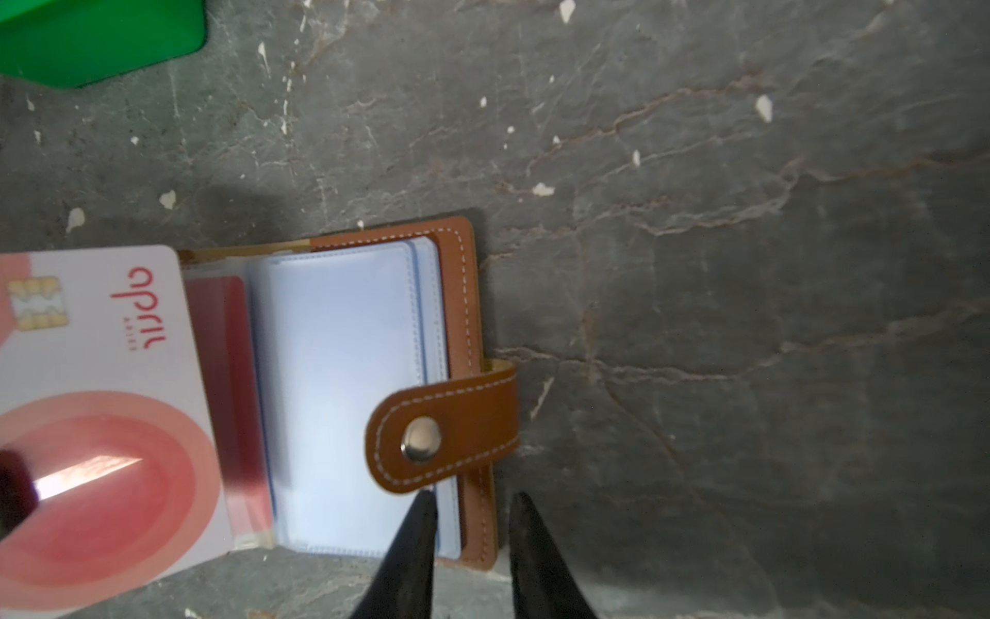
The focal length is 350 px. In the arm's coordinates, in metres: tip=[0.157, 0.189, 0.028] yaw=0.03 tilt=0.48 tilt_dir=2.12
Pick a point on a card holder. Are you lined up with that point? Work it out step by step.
Card holder: pixel (469, 403)
Going straight down, the gripper lands at: (481, 481)
Error right in the picture ≈ 0.001 m
Error up in the picture ≈ 0.030 m
Picture right, in the arm's axes = (cos(yaw), sin(yaw)) = (cos(0.03), sin(0.03)) = (1.000, 0.030)
Picture up, in the arm's axes = (-sin(yaw), cos(yaw)) = (-0.030, 1.000)
Move = error right * picture right + error up * picture up = 0.001 * (1.000, 0.030) + 0.030 * (-0.030, 1.000) = (0.000, 0.030) m
Target = tip + move = (0.157, 0.189) + (0.000, 0.030) = (0.157, 0.219) m
Length of the move = sqrt(0.000^2 + 0.030^2) = 0.030 m
Lined up (within 0.02 m)? 0.030 >= 0.02, so no
